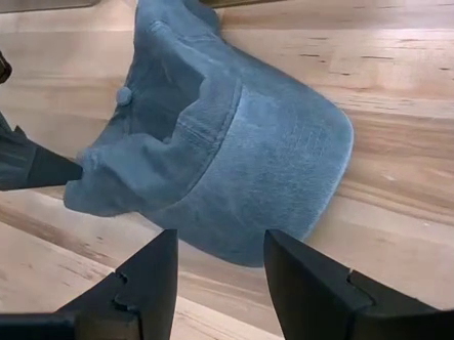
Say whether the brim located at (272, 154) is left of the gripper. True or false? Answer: False.
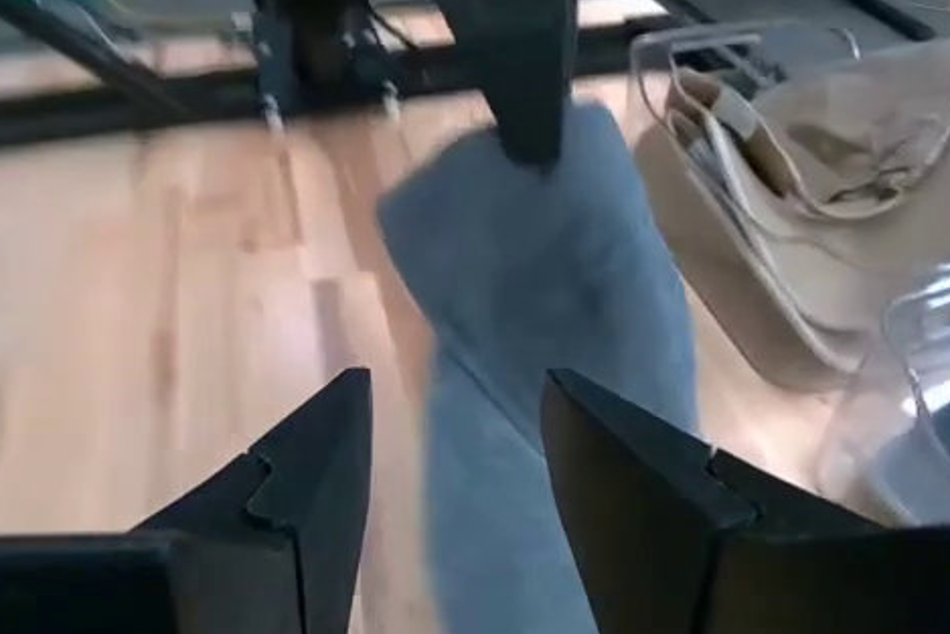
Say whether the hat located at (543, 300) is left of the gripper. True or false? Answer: False.
